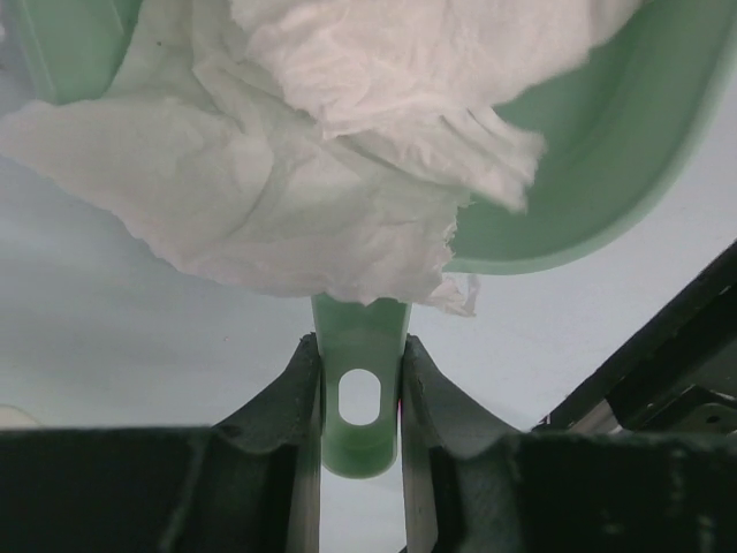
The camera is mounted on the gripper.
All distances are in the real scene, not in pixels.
The segment joining the spot at 562,256 and the spot at 402,67 has a length of 5.7 centimetres.
Relative to the camera, the spot at 402,67 sits at a depth of 9.8 centimetres.
For the spot at 17,265 versus the spot at 359,371, the deeper object is the spot at 17,265.
Between the spot at 428,32 and the spot at 630,255, the one that lies farther from the camera is the spot at 630,255.
The range from the camera to the spot at 562,256 is 10.6 centimetres.
